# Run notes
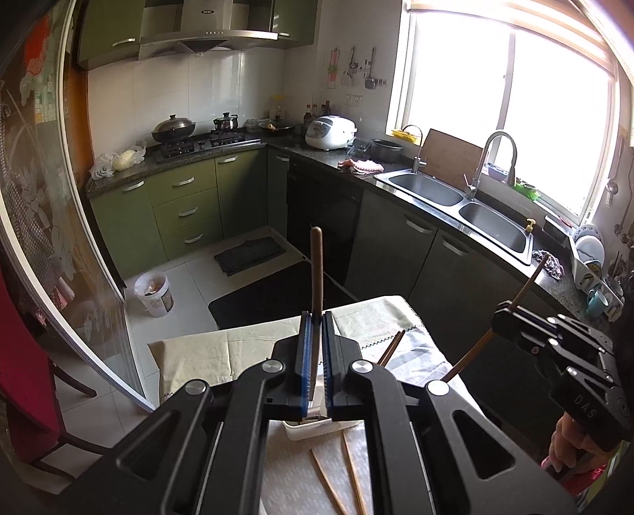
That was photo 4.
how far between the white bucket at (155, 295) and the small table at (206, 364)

About 102.8 cm.

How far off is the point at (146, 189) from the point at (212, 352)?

About 125.1 cm.

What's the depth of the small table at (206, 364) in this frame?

About 42.8 cm.

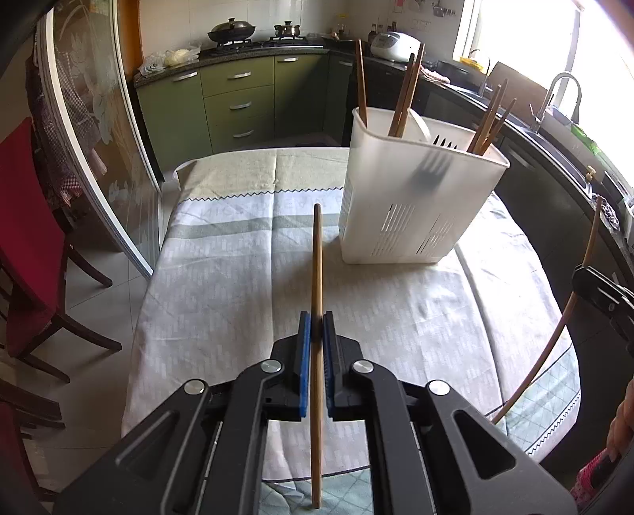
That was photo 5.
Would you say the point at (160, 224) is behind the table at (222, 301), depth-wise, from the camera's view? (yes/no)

Yes.

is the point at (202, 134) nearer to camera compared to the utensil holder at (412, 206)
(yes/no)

No.

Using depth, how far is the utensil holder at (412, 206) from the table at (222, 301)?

About 20.6 cm.

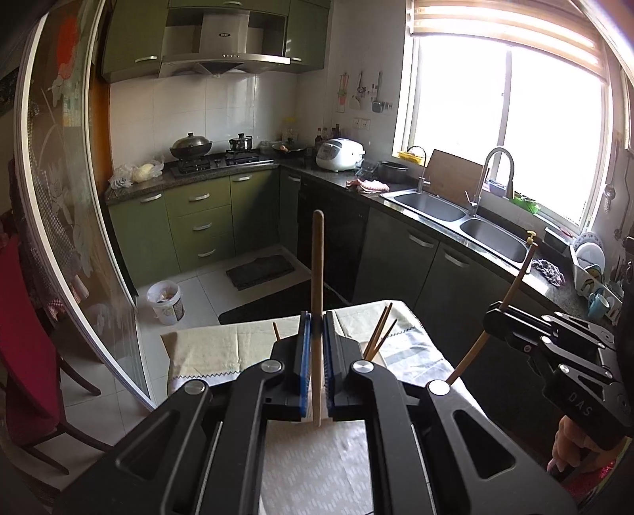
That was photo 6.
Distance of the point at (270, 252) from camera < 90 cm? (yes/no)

No.

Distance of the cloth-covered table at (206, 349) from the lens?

About 47.7 cm.

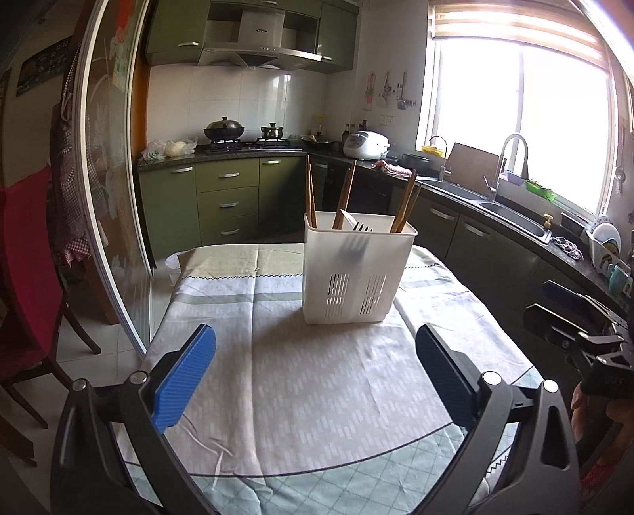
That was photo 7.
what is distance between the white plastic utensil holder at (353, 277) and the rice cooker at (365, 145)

About 145.4 cm.

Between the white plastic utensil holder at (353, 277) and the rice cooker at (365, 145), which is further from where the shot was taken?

The rice cooker.

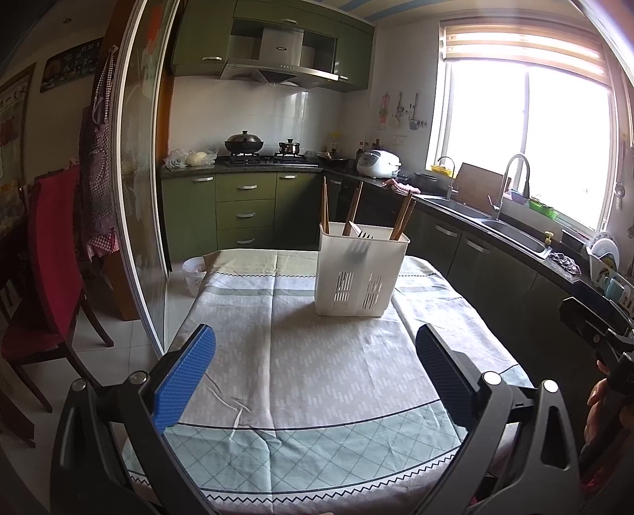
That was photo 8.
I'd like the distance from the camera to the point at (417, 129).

About 162.8 cm.

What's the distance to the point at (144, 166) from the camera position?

About 96.5 cm.

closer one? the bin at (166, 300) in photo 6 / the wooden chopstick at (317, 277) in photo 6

The wooden chopstick.

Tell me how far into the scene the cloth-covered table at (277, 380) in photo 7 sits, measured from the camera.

About 27.1 cm.

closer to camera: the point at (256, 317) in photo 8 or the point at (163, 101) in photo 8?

The point at (256, 317) in photo 8.

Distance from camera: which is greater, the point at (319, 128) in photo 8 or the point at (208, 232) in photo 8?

The point at (319, 128) in photo 8.

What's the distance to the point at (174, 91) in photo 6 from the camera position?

About 134.8 cm.

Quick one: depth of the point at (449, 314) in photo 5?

About 24.2 cm.

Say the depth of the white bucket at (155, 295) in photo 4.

About 118.0 cm.

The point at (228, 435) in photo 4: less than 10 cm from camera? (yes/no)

Yes.

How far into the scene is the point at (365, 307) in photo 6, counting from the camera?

About 62.8 cm.

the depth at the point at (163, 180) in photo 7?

About 132.4 cm.

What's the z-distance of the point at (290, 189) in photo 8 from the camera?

About 187.1 cm.

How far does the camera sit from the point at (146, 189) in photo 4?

About 117.8 cm.

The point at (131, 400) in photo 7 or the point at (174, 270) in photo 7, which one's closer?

The point at (131, 400) in photo 7.

